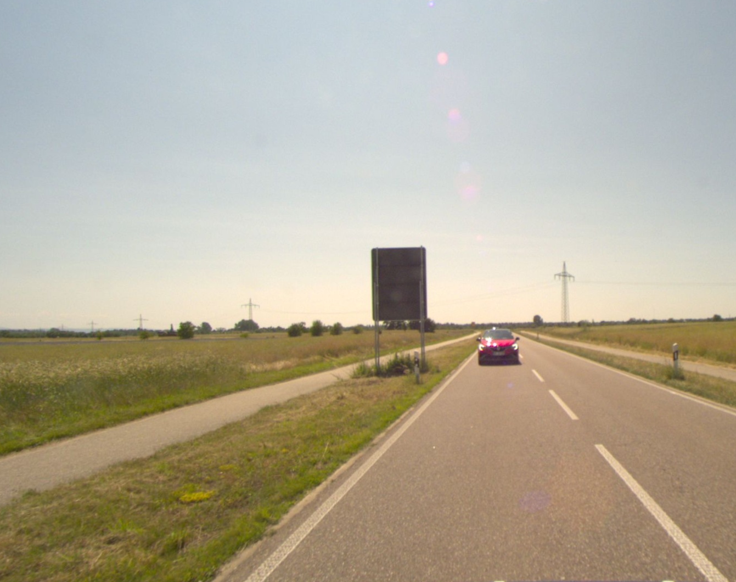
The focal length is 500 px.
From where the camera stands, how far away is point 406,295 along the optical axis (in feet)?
69.1

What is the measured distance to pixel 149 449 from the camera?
984cm

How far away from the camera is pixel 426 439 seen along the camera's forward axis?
767cm

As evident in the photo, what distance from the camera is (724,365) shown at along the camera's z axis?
64.3ft

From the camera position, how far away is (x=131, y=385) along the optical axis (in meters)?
16.6

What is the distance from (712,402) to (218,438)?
9822mm

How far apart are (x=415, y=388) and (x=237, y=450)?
6.60m

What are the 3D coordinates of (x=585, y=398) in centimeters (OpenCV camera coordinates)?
(496, 244, 1051)

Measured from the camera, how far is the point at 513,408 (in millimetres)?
9950

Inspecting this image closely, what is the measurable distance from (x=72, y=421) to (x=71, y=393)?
1908mm

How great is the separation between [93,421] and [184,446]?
4139mm

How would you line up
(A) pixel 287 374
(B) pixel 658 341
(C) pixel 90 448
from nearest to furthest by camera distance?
(C) pixel 90 448 < (A) pixel 287 374 < (B) pixel 658 341

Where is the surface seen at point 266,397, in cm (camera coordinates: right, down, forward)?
(-288, 330, 1647)

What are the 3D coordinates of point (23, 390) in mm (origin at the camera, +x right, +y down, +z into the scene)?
(-7172, 2253, 13164)

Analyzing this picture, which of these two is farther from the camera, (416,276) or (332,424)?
(416,276)

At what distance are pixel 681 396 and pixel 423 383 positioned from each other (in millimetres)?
7060

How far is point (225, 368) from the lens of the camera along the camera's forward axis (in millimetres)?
22186

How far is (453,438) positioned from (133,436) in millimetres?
7178

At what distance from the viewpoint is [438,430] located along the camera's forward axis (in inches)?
325

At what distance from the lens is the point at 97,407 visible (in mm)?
14472

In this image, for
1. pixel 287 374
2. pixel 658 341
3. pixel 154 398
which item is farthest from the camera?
pixel 658 341

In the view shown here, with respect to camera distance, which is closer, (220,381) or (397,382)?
(397,382)
